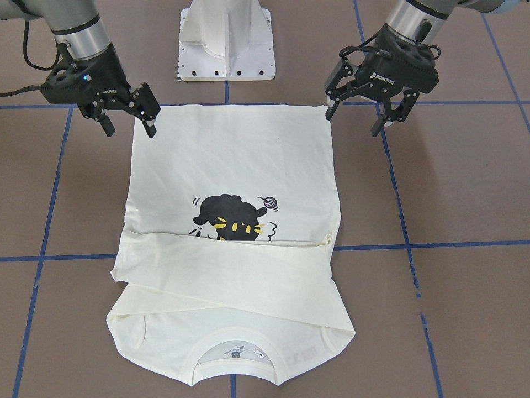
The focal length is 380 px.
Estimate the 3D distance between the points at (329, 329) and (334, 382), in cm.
9.8
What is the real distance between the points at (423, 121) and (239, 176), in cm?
51.5
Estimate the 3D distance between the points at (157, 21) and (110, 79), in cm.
60.7
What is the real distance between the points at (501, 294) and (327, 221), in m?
0.399
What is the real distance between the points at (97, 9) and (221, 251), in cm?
83.0
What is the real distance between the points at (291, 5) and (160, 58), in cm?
43.3
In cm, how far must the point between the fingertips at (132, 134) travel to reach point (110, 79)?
13.4
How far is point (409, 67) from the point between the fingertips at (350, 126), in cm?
18.3
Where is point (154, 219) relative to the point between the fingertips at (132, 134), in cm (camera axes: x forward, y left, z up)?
11.6, -1.1, -16.7
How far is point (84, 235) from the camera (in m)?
0.839
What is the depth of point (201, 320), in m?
0.770
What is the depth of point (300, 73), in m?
1.061
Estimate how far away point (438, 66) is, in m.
1.086
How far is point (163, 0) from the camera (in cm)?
114.2
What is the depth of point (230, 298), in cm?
78.4
